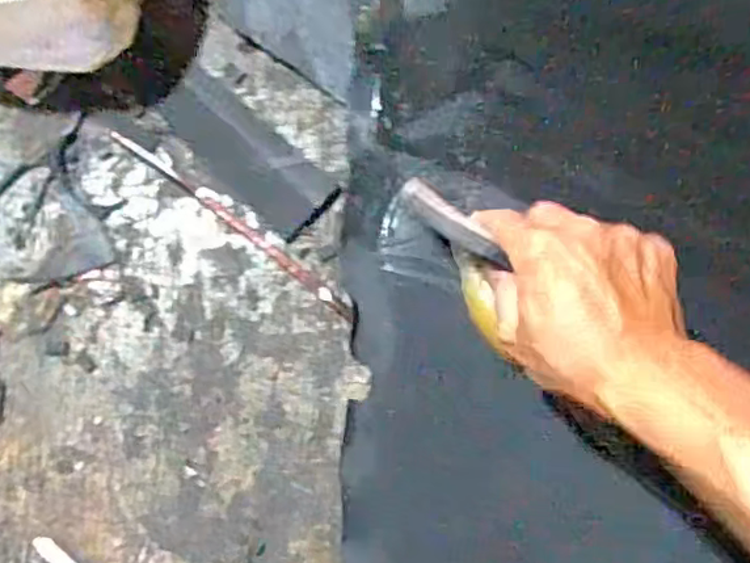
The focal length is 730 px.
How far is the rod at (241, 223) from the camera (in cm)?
48.9
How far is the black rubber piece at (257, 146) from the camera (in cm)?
48.8
